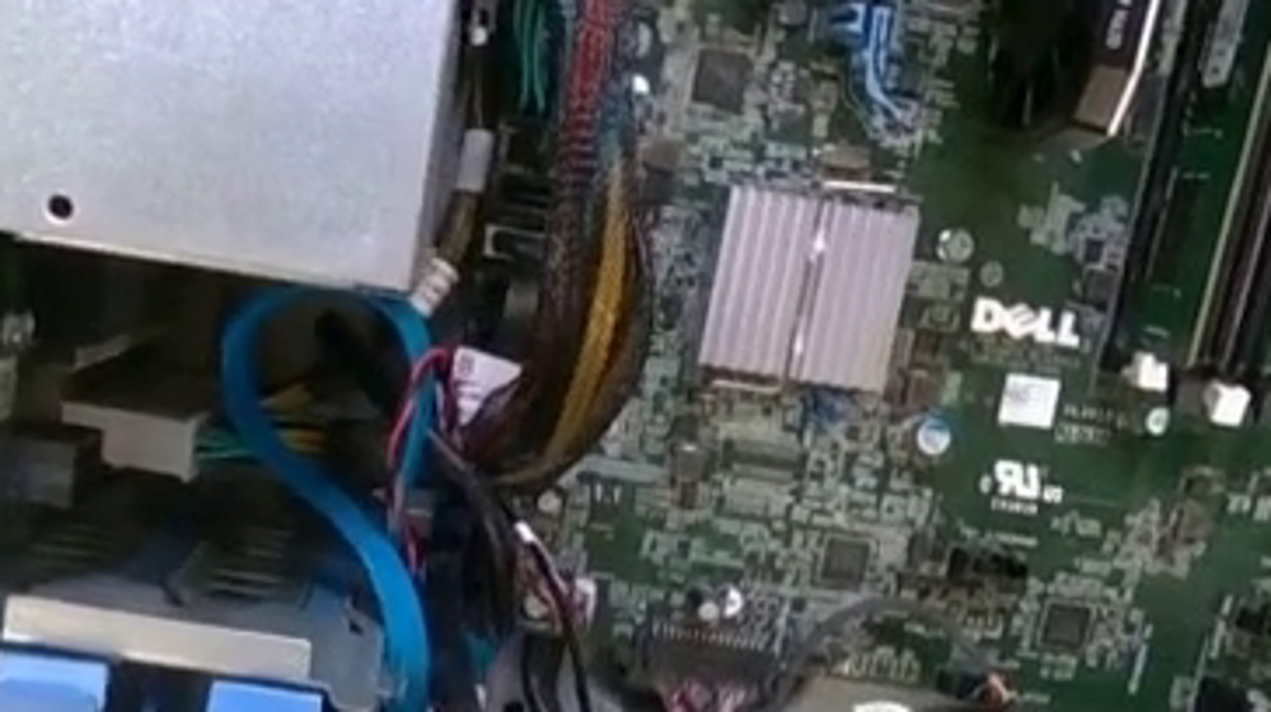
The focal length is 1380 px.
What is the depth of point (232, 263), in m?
0.176
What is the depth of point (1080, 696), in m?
0.342
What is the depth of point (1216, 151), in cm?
29.1
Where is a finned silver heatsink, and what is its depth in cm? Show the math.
Position in the image: (815, 263)
Opposite edges: (792, 381), (827, 193)
Apparent size = √((827 − 792)² + (381 − 193)²) = 191 px
Physical size ≈ 4.3 cm
Depth = focal length × physical size / apparent size = 1380 × 4.3 / 191 = 31.1 cm
